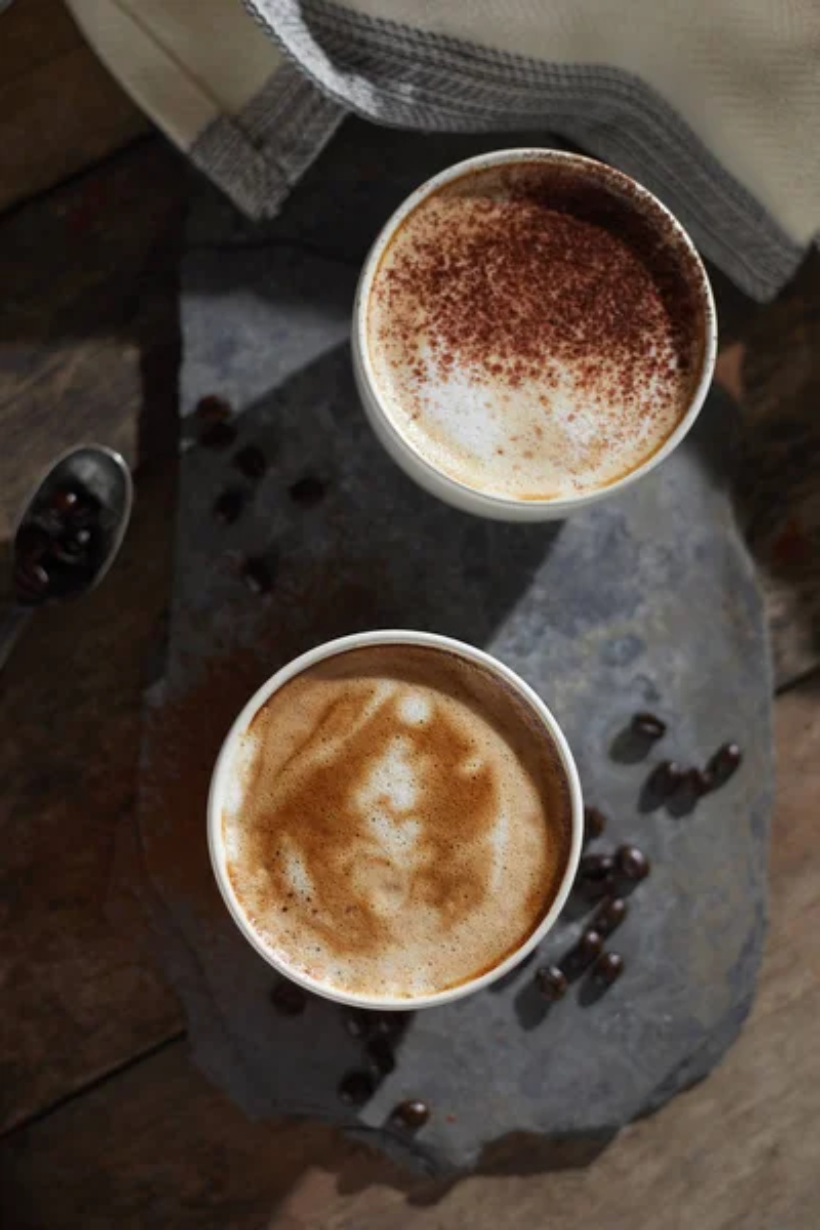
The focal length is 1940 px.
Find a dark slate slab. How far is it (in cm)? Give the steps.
Position in the image: (542, 622)
Edges: (263, 244), (607, 1130)
Span in pixels = √((607 − 263)² + (1130 − 244)²) = 950 px
Physical span ≈ 25.0 cm
Depth = focal length × physical span ÷ span in pixels = 1940 × 25.0 ÷ 950 = 51.1 cm
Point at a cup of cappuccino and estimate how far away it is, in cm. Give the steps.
Position in the image: (396, 821)
Edges: (347, 1001), (441, 636)
Span in pixels = √((441 − 347)² + (1001 − 636)²) = 377 px
Physical span ≈ 8.9 cm
Depth = focal length × physical span ÷ span in pixels = 1940 × 8.9 ÷ 377 = 45.8 cm
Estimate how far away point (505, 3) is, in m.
0.474
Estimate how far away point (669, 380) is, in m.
0.467
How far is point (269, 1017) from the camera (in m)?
0.505
